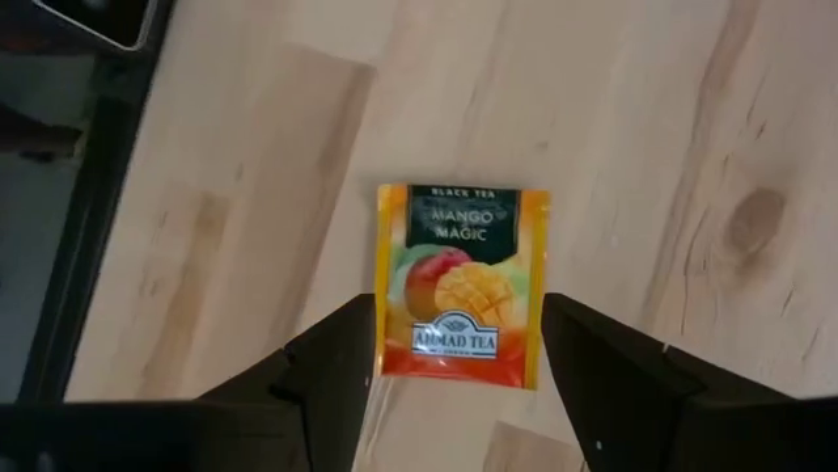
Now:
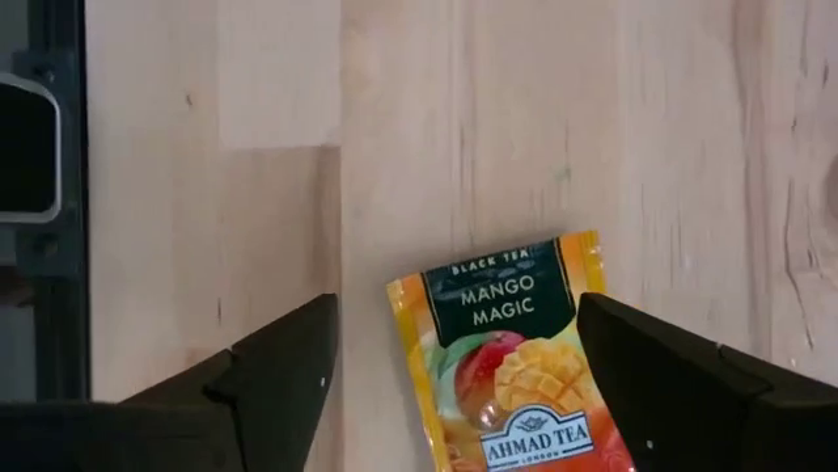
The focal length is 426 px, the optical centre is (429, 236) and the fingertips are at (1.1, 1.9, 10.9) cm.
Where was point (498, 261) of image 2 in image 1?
[470, 194]
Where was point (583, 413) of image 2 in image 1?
[497, 330]
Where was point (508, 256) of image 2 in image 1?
[479, 193]
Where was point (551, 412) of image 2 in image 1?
[473, 321]
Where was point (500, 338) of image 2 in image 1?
[452, 253]
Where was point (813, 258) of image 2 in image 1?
[706, 266]
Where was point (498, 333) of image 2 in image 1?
[451, 249]
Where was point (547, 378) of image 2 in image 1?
[479, 294]
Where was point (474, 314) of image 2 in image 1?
[439, 228]
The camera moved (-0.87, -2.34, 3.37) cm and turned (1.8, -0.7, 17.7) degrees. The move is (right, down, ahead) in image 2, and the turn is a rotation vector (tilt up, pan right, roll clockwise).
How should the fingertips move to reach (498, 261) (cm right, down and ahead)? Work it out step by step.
Same point in image 1: (470, 194)
Lens distortion: small
With the camera's turn undone = (470, 194) rotated by (-1.8, 0.7, -17.7) degrees = (462, 196)
Parallax in y = 196 - 261 = -65 px
Pixels from centre = 196 - 236 = -40 px
Depth = (focal length * move down - pixels from centre * move ahead) / parallax = (426 * (-2.34) - (-40) * 3.37) / (-65) = (-996.84 - (-134.8)) / (-65) = -862.04 / (-65) = 13.3 cm
Right of the camera = (x - centre x) * depth / focal length = (498 - 429) * 13.3 / 426 = 2.2 cm
Down from the camera = (y - centre y) * depth / focal length = (261 - 236) * 13.3 / 426 = 0.8 cm
Offset = (right, down, depth) - fingertips = (2.2, 0.8, 13.3) - (1.1, 1.9, 10.9) = (1.1, -1.1, 2.4) cm
Would the fingertips close on that exact spot? no
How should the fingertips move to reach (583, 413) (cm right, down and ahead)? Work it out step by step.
Same point in image 1: (497, 330)
Lens distortion: small
With the camera's turn undone = (497, 330) rotated by (-1.8, 0.7, -17.7) degrees = (530, 318)
Parallax in y = 318 - 413 = -95 px
Pixels from centre = 318 - 236 = 82 px
Depth = (focal length * move down - pixels from centre * move ahead) / parallax = (426 * (-2.34) - 82 * 3.37) / (-95) = (-996.84 - 276.34) / (-95) = -1273.18 / (-95) = 13.4 cm
Right of the camera = (x - centre x) * depth / focal length = (583 - 429) * 13.4 / 426 = 4.8 cm
Down from the camera = (y - centre y) * depth / focal length = (413 - 236) * 13.4 / 426 = 5.6 cm
Offset = (right, down, depth) - fingertips = (4.8, 5.6, 13.4) - (1.1, 1.9, 10.9) = (3.7, 3.7, 2.5) cm
Would the fingertips close on that exact spot? no
